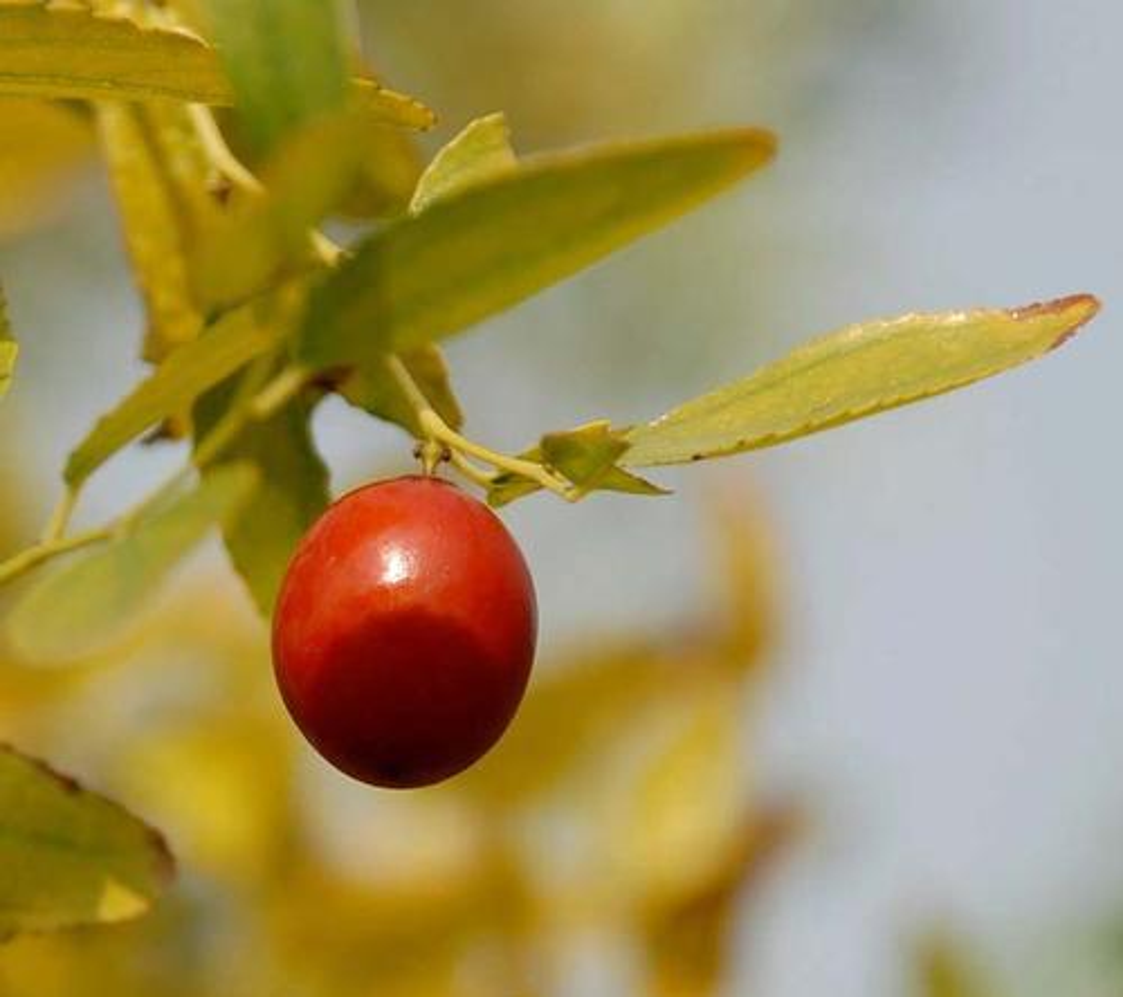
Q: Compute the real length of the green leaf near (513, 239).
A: 35 mm
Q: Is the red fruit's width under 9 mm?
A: no
